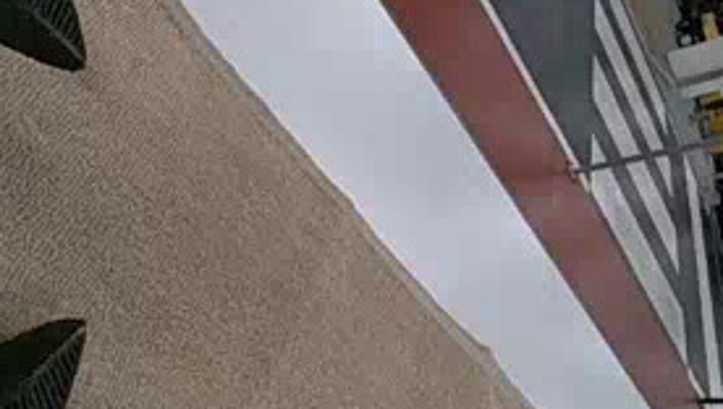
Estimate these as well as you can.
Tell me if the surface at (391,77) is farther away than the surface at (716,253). No
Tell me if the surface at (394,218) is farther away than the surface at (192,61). Yes
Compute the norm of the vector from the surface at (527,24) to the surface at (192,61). Best guess: 3.51 metres.
